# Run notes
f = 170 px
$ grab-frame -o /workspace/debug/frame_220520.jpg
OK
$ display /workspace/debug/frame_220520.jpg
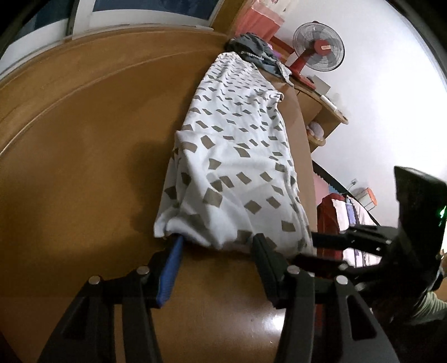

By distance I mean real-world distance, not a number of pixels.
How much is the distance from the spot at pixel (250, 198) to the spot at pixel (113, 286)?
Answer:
~12.4 centimetres
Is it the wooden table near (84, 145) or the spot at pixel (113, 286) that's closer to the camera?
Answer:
the spot at pixel (113, 286)
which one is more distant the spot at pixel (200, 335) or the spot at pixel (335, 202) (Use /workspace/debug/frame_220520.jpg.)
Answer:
the spot at pixel (335, 202)
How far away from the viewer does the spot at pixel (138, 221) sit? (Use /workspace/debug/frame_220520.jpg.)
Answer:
~12.5 centimetres
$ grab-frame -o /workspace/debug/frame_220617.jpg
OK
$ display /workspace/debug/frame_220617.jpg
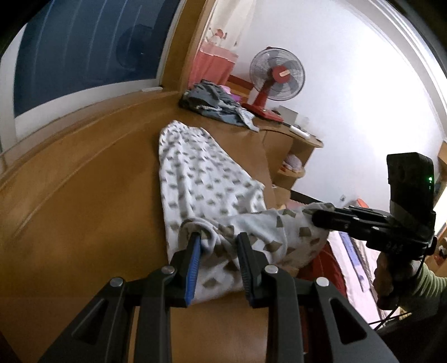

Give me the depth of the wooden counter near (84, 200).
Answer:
~20.3 centimetres
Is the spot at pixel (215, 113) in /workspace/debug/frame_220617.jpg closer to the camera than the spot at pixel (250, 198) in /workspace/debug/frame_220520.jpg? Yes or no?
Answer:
no
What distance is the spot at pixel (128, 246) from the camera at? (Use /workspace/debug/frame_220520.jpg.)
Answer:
~11.2 centimetres
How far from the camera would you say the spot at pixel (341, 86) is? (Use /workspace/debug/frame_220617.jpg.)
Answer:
~106.8 centimetres
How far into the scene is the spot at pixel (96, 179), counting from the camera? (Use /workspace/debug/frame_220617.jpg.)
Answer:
~24.4 centimetres
